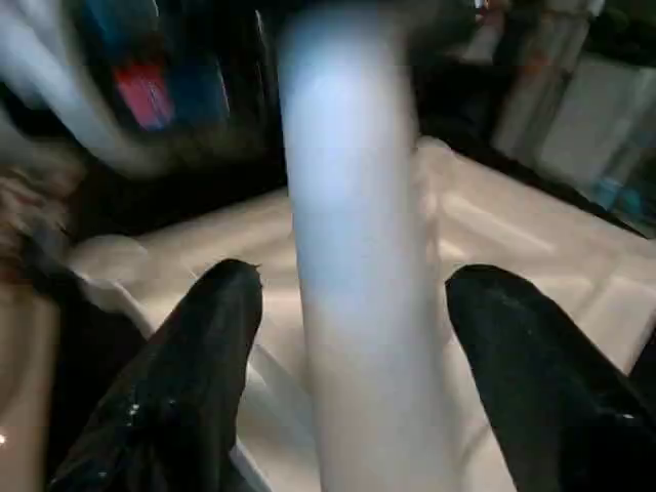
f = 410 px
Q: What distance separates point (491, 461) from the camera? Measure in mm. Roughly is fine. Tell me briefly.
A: I'd say 241 mm.
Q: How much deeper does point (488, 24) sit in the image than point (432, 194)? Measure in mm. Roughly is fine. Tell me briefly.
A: I'd say 813 mm.
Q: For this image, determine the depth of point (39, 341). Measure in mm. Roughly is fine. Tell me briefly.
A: 286 mm.
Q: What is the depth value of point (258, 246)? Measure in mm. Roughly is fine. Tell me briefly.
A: Roughly 382 mm.
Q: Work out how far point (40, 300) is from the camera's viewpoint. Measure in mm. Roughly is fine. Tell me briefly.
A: About 311 mm from the camera.
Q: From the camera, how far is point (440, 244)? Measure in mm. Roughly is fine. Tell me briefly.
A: Depth: 437 mm.
